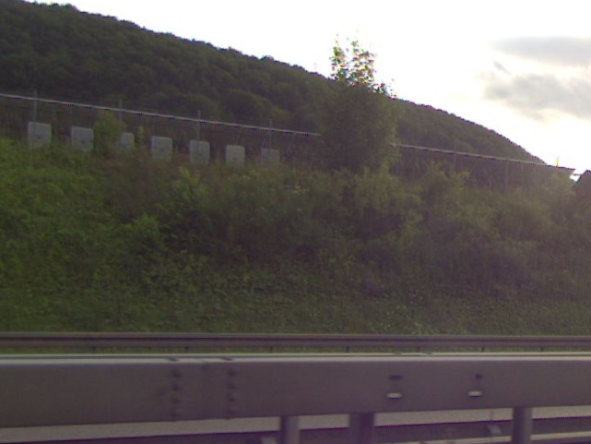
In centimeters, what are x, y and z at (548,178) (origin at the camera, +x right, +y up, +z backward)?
(993, 171, -3501)

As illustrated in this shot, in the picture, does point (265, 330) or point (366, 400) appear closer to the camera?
point (366, 400)

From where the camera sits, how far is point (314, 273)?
28.3 m

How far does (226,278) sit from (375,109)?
9.54 meters

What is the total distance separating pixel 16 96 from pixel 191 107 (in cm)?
546

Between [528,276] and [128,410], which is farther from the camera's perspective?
[528,276]

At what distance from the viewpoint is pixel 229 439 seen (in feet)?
15.3

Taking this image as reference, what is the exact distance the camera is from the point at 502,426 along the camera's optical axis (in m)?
4.73

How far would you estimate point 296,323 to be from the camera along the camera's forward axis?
26.3 meters

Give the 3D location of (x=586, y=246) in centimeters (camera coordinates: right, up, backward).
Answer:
(1090, -76, -3298)

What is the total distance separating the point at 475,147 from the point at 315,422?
34240 mm

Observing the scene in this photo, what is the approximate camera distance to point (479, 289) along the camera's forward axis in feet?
97.8

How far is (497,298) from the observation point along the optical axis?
2969 centimetres

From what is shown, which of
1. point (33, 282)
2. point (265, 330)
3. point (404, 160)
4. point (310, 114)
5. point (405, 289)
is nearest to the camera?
point (265, 330)

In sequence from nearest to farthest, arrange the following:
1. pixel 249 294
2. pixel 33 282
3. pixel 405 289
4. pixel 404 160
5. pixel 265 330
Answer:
pixel 265 330
pixel 33 282
pixel 249 294
pixel 405 289
pixel 404 160

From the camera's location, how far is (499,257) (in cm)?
3066

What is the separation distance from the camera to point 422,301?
93.9 feet

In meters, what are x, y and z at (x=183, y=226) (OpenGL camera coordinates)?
(-3.08, -0.18, -27.29)

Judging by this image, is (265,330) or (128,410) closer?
(128,410)

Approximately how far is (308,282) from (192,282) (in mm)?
3474

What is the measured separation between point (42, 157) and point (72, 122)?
3.68m

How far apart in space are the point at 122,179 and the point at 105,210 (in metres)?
1.31

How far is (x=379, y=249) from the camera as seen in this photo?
98.4 ft
